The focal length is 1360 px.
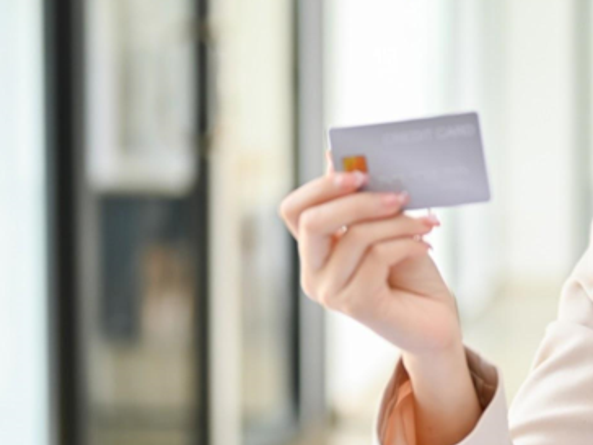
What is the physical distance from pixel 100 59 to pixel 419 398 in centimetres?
257

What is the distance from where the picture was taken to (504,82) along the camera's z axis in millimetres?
7192

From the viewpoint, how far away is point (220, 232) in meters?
4.31

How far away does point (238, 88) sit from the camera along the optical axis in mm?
4605

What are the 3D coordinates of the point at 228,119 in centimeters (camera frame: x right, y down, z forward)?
(-21, -33, 438)

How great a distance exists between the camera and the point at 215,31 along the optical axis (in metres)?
4.21

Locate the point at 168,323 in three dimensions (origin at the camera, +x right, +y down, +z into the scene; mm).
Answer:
(-372, 297, 4063)

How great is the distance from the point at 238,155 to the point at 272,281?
0.62 metres

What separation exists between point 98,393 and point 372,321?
265cm

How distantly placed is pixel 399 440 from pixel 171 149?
2956 mm

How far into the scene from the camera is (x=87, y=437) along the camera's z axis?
3476 millimetres

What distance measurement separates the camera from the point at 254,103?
4.82m

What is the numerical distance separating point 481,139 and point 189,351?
324 cm

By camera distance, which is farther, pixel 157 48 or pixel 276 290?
pixel 276 290

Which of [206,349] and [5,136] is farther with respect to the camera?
[206,349]

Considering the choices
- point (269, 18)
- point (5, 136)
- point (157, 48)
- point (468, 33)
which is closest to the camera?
point (5, 136)

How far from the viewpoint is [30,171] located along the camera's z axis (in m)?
3.33

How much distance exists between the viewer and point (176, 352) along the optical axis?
13.5 ft

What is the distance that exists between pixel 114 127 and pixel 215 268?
0.77 metres

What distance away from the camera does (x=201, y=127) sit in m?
4.20

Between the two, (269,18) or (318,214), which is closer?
(318,214)

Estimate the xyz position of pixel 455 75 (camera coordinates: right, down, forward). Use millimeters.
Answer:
(920, -851, 7849)

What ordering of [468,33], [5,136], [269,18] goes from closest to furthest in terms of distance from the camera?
[5,136]
[269,18]
[468,33]
